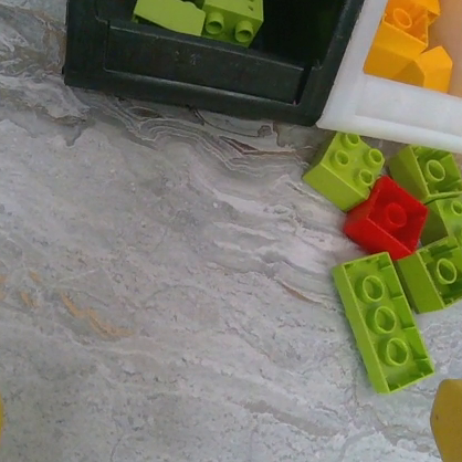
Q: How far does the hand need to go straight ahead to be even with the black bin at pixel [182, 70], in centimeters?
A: 13 cm forward.
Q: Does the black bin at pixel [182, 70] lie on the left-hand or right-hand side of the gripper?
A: left
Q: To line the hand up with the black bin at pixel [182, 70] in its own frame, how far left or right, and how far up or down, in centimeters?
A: 1 cm left, then 6 cm up.
